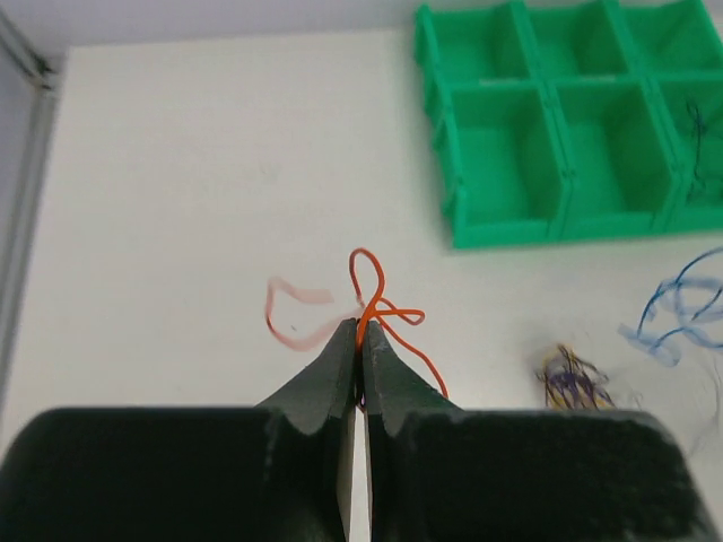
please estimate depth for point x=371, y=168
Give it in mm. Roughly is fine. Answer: Roughly 548 mm.
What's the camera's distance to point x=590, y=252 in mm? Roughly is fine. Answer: Roughly 518 mm.
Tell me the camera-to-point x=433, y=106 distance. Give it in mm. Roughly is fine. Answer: Roughly 546 mm.
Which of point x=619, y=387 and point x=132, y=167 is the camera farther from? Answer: Point x=132, y=167.
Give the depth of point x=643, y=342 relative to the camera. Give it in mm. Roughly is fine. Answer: Roughly 482 mm.
